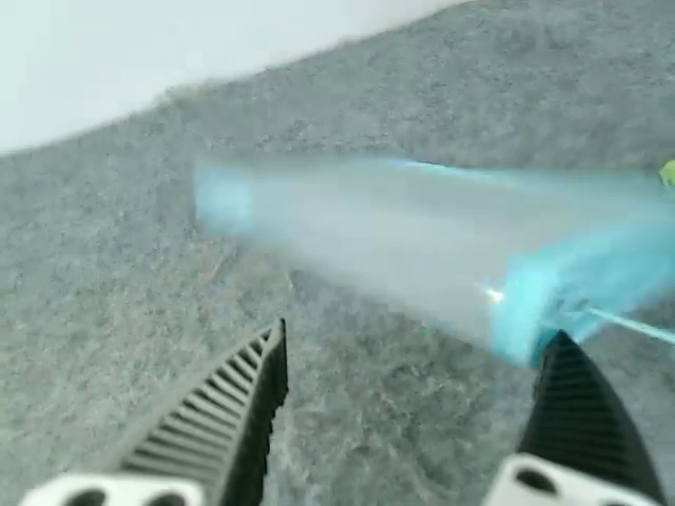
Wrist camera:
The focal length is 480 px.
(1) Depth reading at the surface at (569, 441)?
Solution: Roughly 0.079 m from the viewpoint.
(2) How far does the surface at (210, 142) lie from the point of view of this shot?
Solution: Around 0.356 m.
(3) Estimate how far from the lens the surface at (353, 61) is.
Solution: Around 0.384 m.
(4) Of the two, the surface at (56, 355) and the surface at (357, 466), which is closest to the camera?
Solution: The surface at (357, 466) is closest.
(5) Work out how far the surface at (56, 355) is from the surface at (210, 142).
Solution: roughly 0.177 m
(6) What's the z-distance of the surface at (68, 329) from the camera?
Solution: 0.281 m or so.
